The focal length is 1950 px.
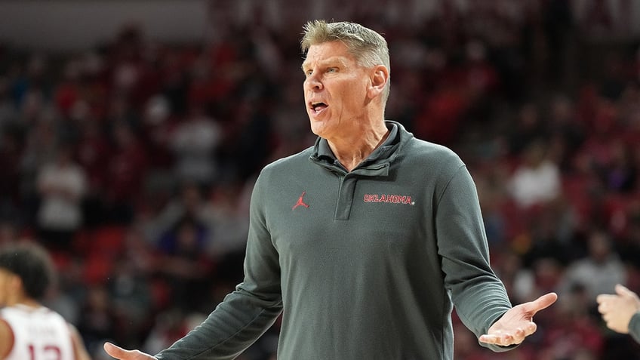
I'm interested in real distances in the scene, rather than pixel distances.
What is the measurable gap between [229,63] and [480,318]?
28511 mm

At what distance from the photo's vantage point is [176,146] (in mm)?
32281

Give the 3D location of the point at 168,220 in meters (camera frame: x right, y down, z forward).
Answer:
(-2.22, 0.59, 28.56)

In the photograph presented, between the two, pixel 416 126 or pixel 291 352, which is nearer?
pixel 291 352

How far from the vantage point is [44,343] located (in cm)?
1157

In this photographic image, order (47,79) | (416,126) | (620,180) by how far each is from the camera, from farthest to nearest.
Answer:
(47,79)
(416,126)
(620,180)

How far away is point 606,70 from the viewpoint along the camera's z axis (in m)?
33.9

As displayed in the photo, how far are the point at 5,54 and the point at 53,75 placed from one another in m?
1.19

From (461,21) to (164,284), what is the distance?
12.0 metres

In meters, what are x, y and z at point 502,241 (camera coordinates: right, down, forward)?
(2.38, 0.81, 25.41)

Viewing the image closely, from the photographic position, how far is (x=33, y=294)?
1188 centimetres

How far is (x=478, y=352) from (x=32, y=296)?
1038 centimetres

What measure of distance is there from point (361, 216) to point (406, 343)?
1.79 ft

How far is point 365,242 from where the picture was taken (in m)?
7.75

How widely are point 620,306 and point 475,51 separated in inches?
930

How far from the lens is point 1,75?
37.1 metres

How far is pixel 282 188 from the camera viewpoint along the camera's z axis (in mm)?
8437

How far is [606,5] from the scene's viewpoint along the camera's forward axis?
35812 millimetres

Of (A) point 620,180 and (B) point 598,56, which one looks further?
(B) point 598,56

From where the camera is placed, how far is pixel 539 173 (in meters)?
26.6

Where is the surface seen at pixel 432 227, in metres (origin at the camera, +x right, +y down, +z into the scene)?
(0.45, 0.19, 7.77)

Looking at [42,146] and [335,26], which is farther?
[42,146]

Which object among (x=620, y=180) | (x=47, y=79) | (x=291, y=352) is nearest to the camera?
(x=291, y=352)
